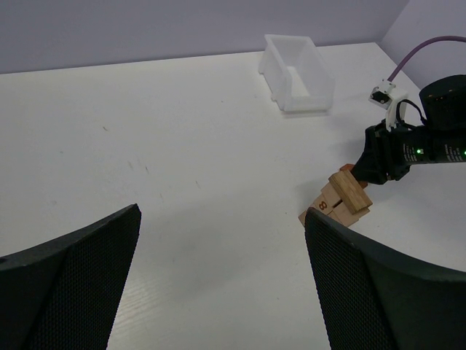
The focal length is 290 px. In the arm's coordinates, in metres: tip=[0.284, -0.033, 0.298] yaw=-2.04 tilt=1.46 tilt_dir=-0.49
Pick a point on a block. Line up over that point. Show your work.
Block: pixel (353, 196)
Going straight down, the gripper lands at: (182, 303)
Error right in the picture ~ 0.205 m
Error up in the picture ~ 0.123 m
Picture right, in the arm's axes = (cos(yaw), sin(yaw)) = (cos(-2.04), sin(-2.04)) = (-0.452, -0.892)
Picture up, in the arm's axes = (-sin(yaw), cos(yaw)) = (0.892, -0.452)
Move = error right * picture right + error up * picture up = 0.205 * (-0.452, -0.892) + 0.123 * (0.892, -0.452) = (0.017, -0.238) m
New position = tip + move = (0.284, -0.033) + (0.017, -0.238) = (0.301, -0.271) m
Length of the move = sqrt(0.017**2 + (-0.238)**2) = 0.239 m
Lined up already (within 0.02 m)? 0.239 >= 0.02, so no
